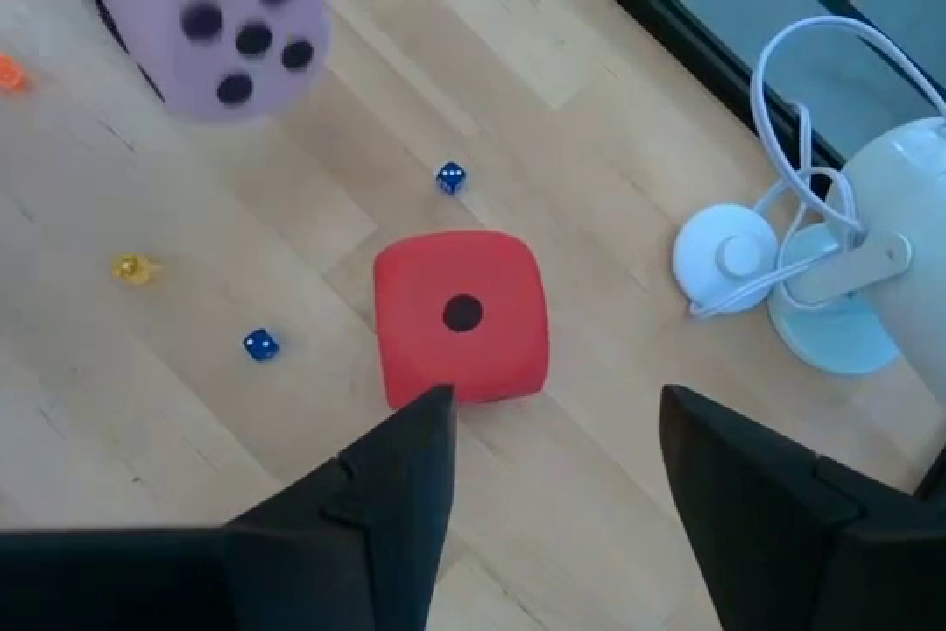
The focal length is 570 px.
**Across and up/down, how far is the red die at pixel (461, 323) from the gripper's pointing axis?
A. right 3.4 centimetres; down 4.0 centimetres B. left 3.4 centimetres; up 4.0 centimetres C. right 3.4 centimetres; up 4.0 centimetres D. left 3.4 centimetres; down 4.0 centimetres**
D. left 3.4 centimetres; down 4.0 centimetres

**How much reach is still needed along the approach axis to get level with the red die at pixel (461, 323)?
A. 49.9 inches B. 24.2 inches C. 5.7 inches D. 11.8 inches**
C. 5.7 inches

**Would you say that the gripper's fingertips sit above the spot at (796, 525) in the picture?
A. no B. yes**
B. yes

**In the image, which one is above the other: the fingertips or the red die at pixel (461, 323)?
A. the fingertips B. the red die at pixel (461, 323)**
B. the red die at pixel (461, 323)

